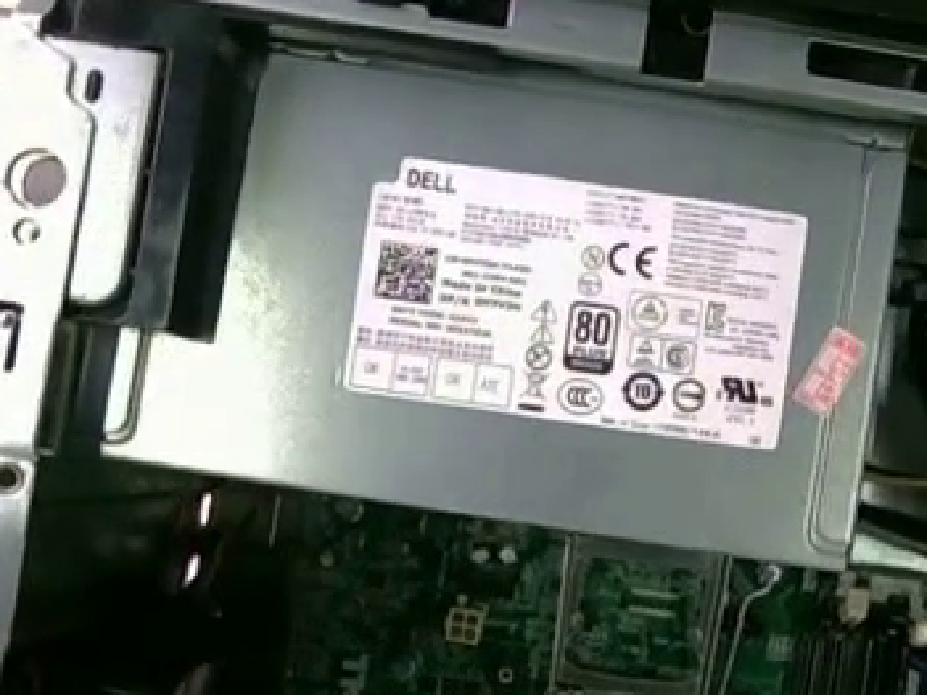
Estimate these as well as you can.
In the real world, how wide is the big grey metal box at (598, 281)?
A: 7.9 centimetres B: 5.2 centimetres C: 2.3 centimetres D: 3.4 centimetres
A
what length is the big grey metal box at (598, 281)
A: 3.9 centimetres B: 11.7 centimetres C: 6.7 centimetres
B
